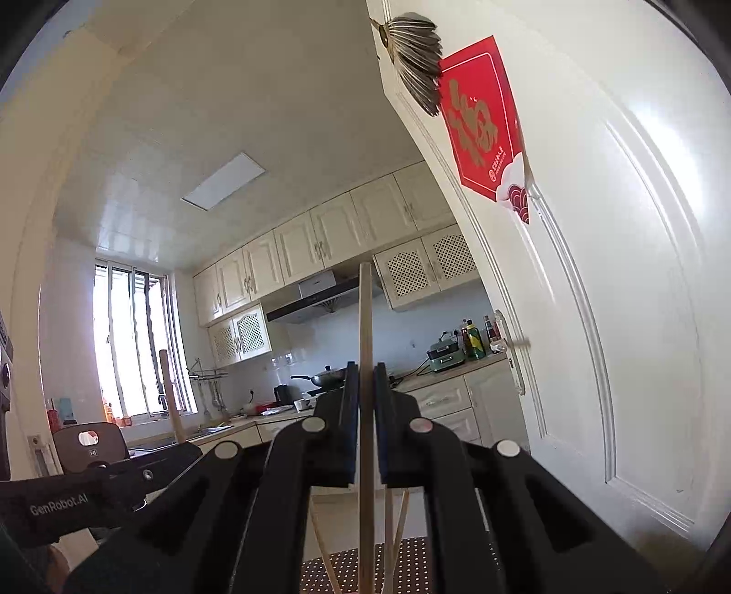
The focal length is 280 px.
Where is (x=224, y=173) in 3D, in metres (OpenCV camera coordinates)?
(-0.877, -0.781, 1.479)

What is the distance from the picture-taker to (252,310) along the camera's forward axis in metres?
2.358

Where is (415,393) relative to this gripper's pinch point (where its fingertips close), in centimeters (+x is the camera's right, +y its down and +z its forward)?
(30.5, 53.2, 150.9)

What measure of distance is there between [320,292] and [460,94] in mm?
1700

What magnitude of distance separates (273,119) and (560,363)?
62.86 inches

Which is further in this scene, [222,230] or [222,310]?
[222,310]

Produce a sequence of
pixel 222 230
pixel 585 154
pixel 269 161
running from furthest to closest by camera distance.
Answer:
pixel 222 230 > pixel 269 161 > pixel 585 154

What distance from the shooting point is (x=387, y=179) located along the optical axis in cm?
203.1

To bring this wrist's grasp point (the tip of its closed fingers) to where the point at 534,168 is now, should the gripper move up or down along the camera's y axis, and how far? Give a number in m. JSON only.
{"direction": "up", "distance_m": 0.227}

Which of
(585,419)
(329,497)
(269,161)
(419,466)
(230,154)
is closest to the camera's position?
(419,466)

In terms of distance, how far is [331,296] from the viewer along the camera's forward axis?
6.480 feet

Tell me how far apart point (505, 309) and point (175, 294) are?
266.4cm

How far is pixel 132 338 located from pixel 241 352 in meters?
1.025

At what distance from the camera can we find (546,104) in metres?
0.223

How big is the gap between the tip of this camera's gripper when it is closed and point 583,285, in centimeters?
36.1

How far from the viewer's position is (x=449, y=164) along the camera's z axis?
68.8 cm

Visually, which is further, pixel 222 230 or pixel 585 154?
pixel 222 230

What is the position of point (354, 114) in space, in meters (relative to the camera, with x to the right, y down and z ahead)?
(-0.062, -1.066, 1.382)

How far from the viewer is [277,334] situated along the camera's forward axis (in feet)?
7.855

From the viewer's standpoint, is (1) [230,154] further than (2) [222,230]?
No

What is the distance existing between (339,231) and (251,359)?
1.394 meters

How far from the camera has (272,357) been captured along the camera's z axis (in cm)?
250.4

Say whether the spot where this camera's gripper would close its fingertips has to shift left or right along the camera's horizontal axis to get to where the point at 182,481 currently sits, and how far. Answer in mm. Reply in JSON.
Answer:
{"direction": "left", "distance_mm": 46}

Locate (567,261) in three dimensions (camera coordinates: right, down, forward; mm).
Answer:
(294, -56, 332)

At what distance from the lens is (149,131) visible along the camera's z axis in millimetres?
913

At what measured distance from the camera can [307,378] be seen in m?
2.186

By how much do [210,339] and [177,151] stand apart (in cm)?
187.1
